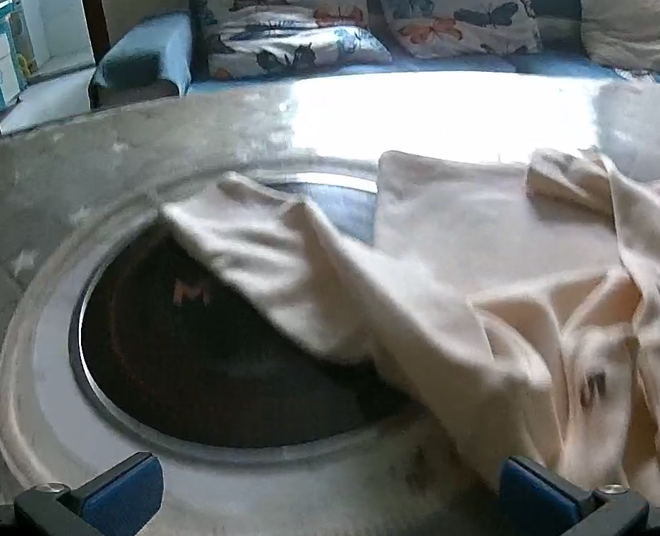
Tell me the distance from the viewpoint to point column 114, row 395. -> roughly 23.7 centimeters
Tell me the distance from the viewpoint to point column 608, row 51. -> roughly 179.0 centimeters
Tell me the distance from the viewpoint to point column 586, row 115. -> roughly 48.6 centimeters
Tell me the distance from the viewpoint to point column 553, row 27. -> roughly 191.0 centimeters
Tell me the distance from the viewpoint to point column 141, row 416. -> roughly 22.6 centimeters
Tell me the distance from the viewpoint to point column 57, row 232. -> roughly 35.2 centimeters
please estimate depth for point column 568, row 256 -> roughly 29.5 centimeters
